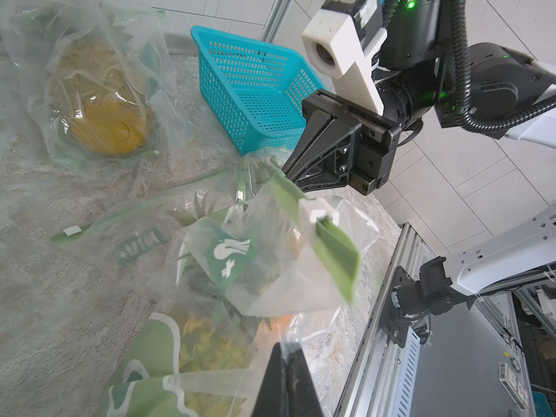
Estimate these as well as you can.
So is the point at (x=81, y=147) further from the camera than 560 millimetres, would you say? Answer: Nope
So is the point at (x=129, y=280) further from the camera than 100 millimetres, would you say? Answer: Yep
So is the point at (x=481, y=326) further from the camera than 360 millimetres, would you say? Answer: Yep
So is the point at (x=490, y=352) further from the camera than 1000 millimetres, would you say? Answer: Nope
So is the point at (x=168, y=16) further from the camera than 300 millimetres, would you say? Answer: Yep
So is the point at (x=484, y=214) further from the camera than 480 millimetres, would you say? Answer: Yep
